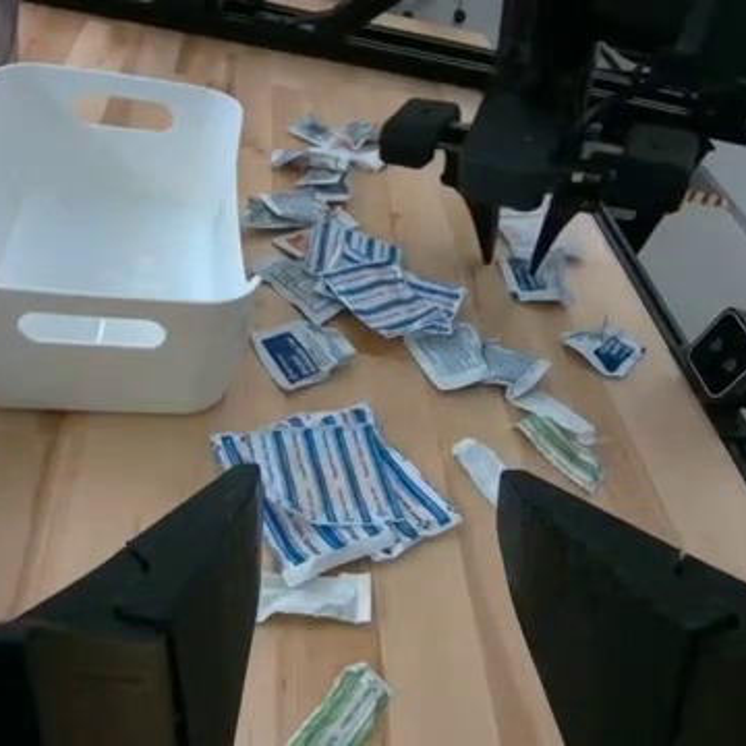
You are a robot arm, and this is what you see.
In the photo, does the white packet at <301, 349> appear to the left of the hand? Yes
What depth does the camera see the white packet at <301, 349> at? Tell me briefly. Roughly 38 centimeters.
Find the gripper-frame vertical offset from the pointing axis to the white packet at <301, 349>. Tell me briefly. Shift 6 centimeters down.
